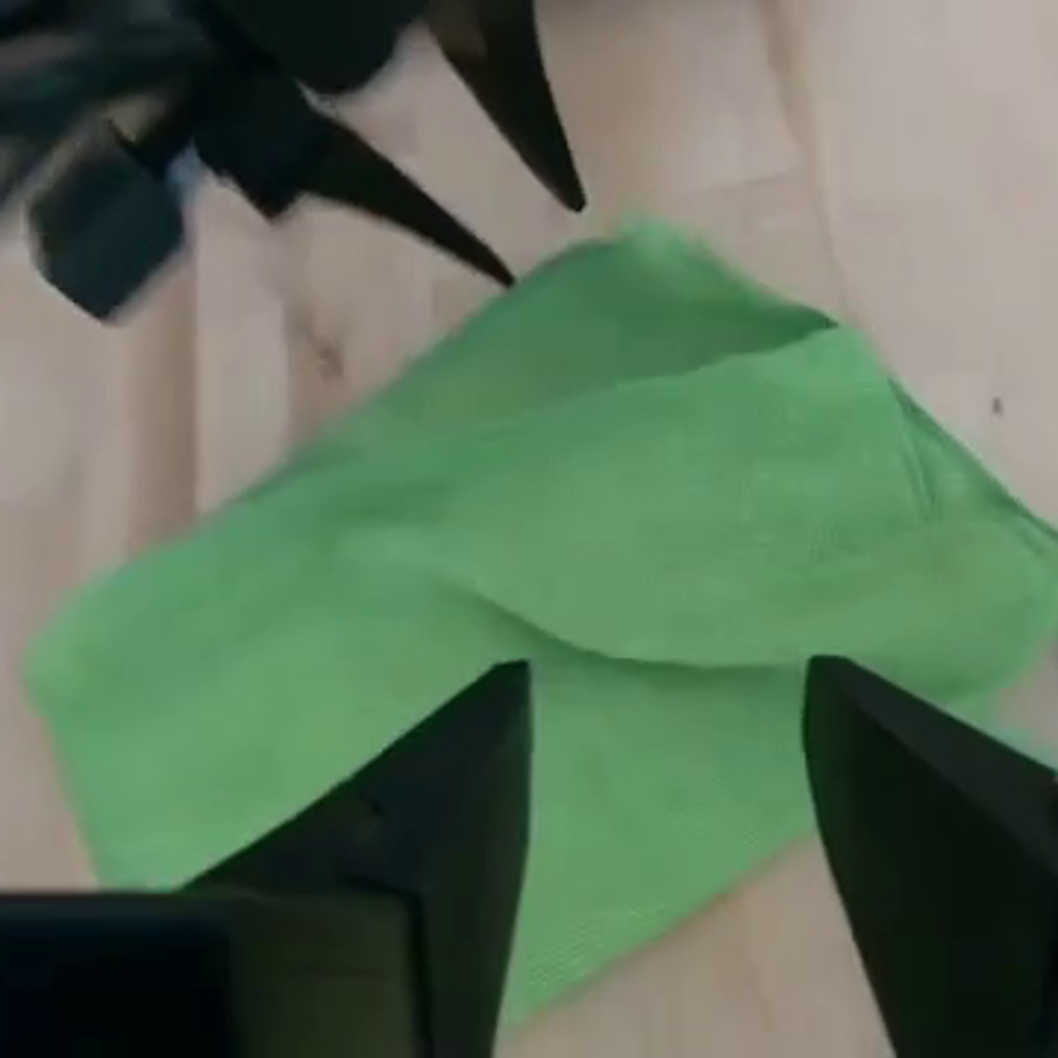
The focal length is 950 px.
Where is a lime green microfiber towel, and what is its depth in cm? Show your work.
Location: (645, 498)
Edges: (370, 407), (714, 894)
Apparent size = sqrt((714 - 370)^2 + (894 - 407)^2) = 596 px
Real size ≈ 19.8 cm
Distance from the camera = focal length * real size / apparent size = 950 * 19.8 / 596 = 31.6 cm
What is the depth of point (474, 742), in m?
0.082
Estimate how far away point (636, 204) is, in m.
0.349
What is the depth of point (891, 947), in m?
0.083
